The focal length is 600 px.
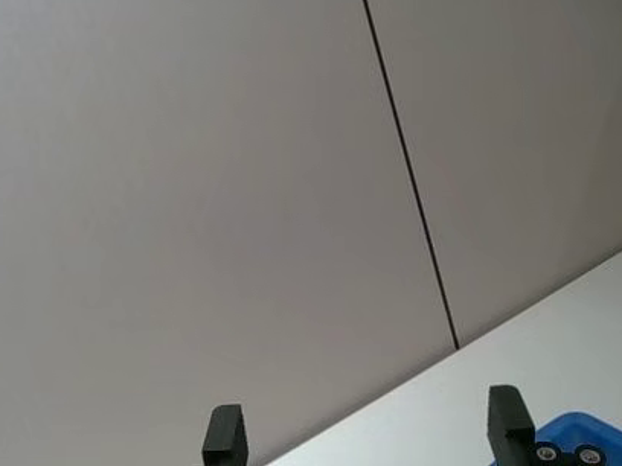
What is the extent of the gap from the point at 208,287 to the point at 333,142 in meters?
0.163

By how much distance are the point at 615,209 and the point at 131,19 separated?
55.9 cm

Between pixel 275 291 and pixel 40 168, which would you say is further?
pixel 275 291

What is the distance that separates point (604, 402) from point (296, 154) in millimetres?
325

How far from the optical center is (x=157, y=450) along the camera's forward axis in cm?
51.3

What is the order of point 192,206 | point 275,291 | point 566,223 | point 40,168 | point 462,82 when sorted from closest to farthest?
point 40,168 → point 192,206 → point 275,291 → point 462,82 → point 566,223

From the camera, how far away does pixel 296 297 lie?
1.767ft

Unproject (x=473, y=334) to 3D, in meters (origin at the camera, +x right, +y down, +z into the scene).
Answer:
(0.172, 0.107, 0.631)

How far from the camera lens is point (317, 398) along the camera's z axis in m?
0.568

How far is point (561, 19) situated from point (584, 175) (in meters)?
0.173

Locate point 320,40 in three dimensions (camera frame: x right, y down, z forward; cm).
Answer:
(0.9, -16.2, 50.0)

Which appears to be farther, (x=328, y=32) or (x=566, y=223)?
(x=566, y=223)

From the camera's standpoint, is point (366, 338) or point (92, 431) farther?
point (366, 338)

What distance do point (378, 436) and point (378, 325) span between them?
10.3 cm

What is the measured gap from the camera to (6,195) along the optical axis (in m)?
0.431

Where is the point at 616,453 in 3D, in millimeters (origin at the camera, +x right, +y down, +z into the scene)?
(181, 131, 348)

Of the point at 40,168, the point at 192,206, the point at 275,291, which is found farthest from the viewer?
the point at 275,291

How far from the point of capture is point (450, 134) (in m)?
0.570

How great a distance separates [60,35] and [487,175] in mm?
401

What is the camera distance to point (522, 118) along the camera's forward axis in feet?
1.970

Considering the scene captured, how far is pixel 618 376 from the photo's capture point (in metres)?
0.499

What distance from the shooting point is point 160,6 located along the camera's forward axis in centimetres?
44.6

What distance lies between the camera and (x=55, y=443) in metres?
0.479
